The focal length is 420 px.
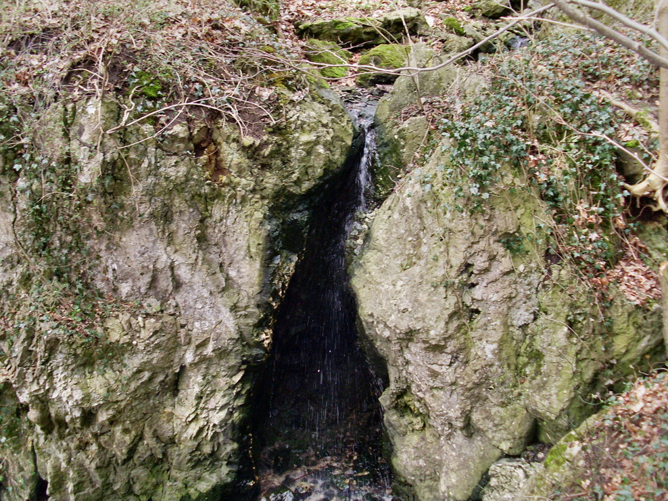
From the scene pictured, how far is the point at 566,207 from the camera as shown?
4.32 meters

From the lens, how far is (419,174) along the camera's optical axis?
4.81m

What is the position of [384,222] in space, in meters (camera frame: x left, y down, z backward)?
(-0.62, -0.35, -5.12)

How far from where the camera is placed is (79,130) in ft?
15.7

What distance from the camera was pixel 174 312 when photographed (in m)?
5.08

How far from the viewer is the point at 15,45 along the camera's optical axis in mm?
5122

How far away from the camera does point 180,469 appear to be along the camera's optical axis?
17.1ft

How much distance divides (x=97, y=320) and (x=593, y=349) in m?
5.35

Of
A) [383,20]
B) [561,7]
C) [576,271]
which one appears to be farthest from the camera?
[383,20]

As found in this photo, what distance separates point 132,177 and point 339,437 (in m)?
4.33

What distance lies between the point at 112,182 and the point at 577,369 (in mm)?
5381

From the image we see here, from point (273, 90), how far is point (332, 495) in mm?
5259

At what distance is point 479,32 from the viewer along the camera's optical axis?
7546mm

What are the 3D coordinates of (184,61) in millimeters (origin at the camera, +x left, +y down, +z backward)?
(1856, -2349, -5205)

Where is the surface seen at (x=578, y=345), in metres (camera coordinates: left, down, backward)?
(-2.41, 0.93, -4.11)

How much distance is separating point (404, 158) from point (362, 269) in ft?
5.40

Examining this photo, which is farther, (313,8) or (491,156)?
(313,8)

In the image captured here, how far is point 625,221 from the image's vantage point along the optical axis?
170 inches

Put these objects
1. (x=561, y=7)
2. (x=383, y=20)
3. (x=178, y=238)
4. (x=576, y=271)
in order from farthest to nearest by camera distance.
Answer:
(x=383, y=20) → (x=178, y=238) → (x=576, y=271) → (x=561, y=7)

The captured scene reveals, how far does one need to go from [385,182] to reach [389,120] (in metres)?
0.92

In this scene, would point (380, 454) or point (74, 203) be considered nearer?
point (74, 203)

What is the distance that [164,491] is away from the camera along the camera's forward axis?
5206mm

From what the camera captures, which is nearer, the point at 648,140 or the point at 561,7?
the point at 561,7
